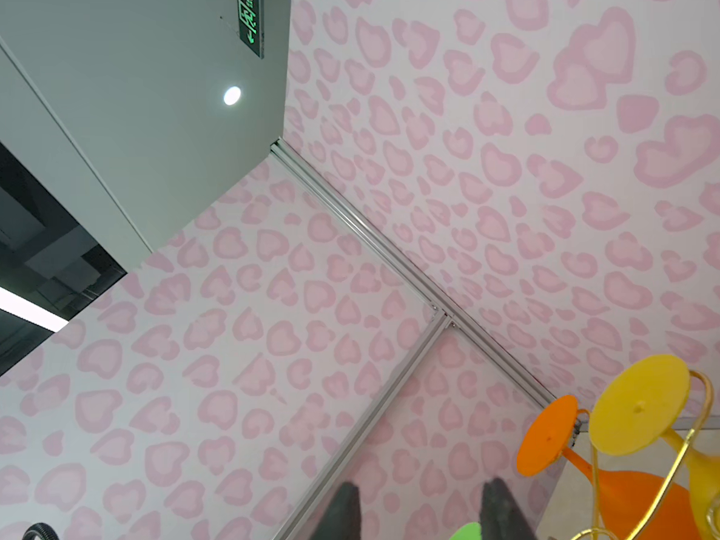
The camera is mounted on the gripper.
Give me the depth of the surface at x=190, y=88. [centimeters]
approximately 229.3 cm
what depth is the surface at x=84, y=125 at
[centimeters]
approximately 202.6 cm
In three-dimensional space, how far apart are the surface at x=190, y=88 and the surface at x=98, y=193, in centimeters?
approximately 71.7 cm
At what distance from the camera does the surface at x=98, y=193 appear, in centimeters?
approximately 238.2 cm
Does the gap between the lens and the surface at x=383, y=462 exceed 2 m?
no
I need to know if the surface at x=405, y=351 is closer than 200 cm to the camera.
yes
